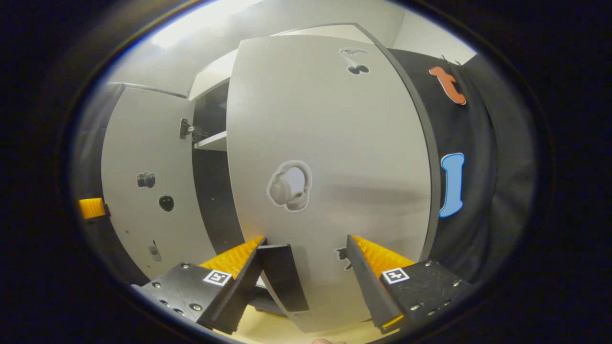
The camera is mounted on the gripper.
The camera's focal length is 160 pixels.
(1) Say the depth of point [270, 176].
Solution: Approximately 0.143m.
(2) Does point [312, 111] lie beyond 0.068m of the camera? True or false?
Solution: True.
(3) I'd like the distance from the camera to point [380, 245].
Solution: Approximately 0.133m.
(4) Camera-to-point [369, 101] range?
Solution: Approximately 0.135m.
